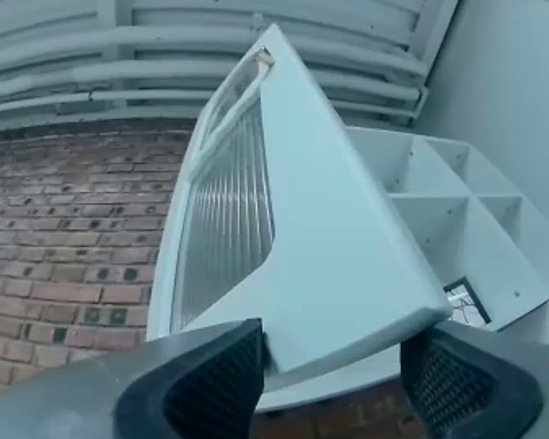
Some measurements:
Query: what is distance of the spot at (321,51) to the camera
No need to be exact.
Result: 101 cm
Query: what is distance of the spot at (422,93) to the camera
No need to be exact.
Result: 119 cm
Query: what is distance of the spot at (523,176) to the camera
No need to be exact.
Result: 76 cm
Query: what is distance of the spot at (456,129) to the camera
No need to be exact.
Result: 114 cm
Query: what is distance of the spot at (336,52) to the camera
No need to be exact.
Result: 102 cm
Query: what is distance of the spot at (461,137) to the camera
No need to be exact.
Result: 111 cm
